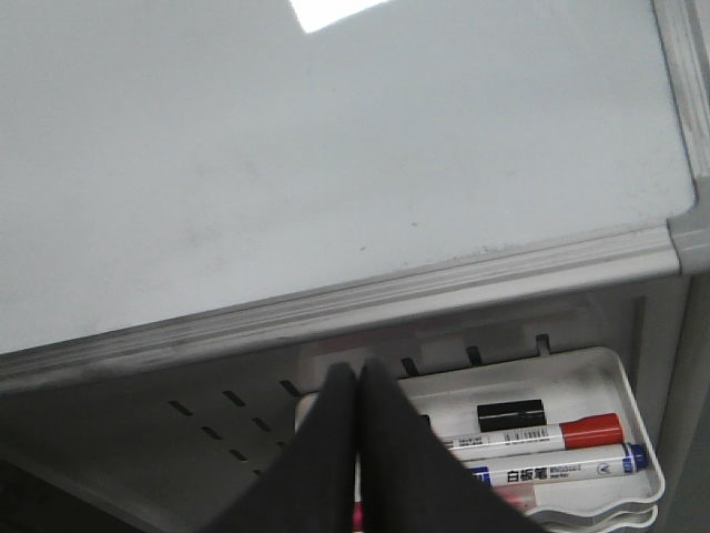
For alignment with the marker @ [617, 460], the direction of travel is right.
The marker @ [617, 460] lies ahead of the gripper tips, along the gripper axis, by 13.4 cm.
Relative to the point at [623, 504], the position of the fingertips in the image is higher.
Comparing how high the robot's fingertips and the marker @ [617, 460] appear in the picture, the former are higher.
